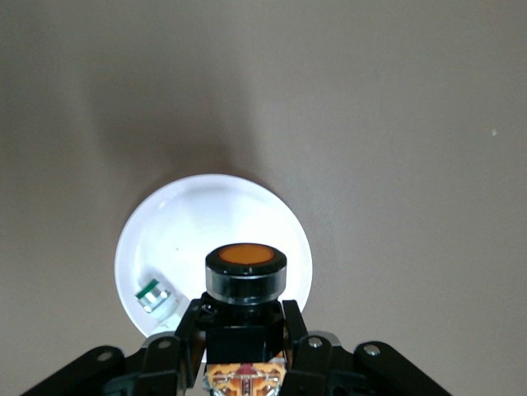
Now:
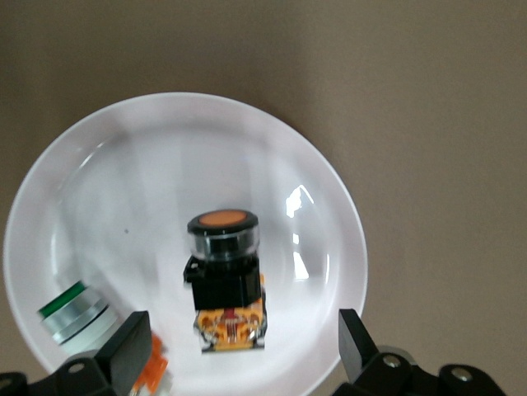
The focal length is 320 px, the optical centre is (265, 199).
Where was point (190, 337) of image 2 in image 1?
hidden
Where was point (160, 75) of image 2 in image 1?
[195, 161]
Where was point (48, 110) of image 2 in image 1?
[133, 183]
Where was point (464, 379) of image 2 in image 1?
on the gripper
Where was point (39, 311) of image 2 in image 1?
[135, 295]
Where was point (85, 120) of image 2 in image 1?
[158, 190]
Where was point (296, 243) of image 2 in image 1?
hidden
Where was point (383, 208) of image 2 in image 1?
[324, 226]
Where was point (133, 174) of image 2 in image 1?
[182, 216]
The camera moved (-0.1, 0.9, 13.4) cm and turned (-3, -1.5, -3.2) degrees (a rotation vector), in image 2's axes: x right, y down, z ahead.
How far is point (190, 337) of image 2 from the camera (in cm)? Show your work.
Same point in image 1: hidden, so can't triangulate
Depth ≈ 18.5 cm
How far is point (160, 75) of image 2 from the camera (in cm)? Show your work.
Same point in image 1: (195, 161)
Lens distortion: small
Without the rotation = (195, 161) rotated by (3, 1.5, 3.2) degrees = (206, 141)
Disparity in y = 141 - 75 = 66 px
Pixels from centre = 141 - 199 = -58 px
Depth = (focal length · move down - pixels from centre · move ahead) / disparity = (320 · 0.9 - (-58) · 13.4) / 66 = (288 - (-777.2)) / 66 = 1065.2 / 66 = 16.1 cm
